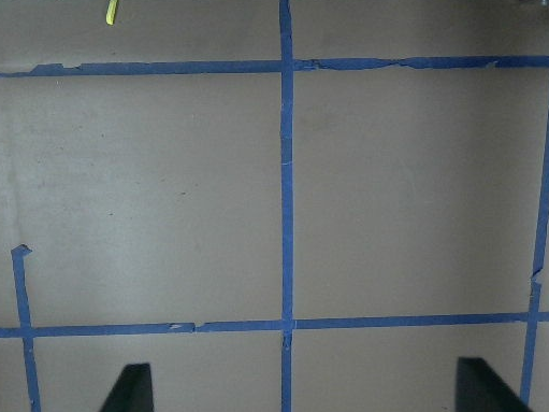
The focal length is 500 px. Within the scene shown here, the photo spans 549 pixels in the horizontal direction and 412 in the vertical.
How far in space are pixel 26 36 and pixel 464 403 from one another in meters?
0.428

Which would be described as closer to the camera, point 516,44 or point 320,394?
point 516,44

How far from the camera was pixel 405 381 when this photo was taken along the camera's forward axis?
0.507 metres

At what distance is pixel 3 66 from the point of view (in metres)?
0.418

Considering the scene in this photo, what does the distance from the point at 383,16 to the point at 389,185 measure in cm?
14.9

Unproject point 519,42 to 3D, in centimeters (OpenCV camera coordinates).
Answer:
(21.6, -14.4, 43.7)

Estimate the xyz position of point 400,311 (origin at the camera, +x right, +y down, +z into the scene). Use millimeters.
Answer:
(122, 102, 490)

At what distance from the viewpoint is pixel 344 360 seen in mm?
499

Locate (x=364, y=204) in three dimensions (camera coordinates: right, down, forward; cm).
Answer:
(8.4, -0.1, 46.3)

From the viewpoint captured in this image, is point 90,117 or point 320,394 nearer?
point 90,117

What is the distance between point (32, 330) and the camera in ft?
1.560

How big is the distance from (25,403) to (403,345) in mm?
379

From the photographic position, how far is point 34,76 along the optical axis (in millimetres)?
421

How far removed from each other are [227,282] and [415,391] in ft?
0.729

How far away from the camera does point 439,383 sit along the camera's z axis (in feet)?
1.673

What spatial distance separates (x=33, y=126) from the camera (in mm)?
431

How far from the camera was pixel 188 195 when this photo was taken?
453 mm

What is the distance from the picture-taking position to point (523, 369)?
512 millimetres

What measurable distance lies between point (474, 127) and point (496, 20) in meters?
0.093

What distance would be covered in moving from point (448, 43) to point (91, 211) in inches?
13.86

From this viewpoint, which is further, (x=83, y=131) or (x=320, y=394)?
(x=320, y=394)
